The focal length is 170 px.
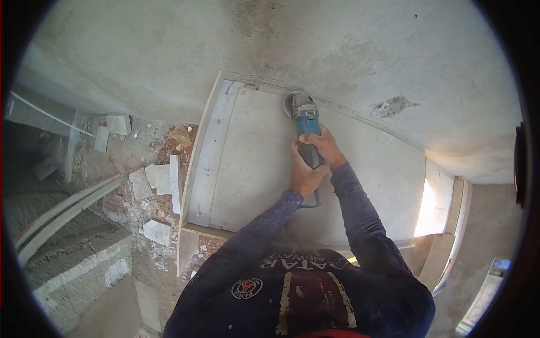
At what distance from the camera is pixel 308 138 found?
1.346ft

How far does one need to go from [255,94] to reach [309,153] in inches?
10.21

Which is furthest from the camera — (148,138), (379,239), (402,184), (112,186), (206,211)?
(148,138)

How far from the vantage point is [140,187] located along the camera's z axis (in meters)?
1.220

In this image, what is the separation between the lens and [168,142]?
134.2 cm

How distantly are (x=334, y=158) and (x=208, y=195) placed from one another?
373mm

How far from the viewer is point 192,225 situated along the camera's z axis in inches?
18.74

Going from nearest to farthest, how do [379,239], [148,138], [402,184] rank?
[379,239] < [402,184] < [148,138]

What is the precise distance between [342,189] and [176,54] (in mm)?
602

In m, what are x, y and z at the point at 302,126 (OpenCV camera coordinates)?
(0.100, -0.102, 0.430)

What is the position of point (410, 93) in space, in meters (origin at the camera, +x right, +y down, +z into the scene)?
(0.410, -0.200, 0.317)

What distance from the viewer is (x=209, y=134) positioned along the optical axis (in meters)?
0.507

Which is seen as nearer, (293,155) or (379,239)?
(379,239)

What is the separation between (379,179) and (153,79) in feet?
3.225

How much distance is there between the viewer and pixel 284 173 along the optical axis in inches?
20.29

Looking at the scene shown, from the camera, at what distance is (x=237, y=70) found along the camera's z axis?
464 millimetres

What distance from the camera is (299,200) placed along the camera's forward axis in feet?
1.335

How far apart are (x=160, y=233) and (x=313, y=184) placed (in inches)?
56.77

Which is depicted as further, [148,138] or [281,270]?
[148,138]

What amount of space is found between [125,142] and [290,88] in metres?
1.668

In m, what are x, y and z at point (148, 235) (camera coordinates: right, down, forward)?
(-1.065, 0.638, 1.230)

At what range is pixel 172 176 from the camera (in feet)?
4.308

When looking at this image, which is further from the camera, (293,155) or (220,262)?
(293,155)
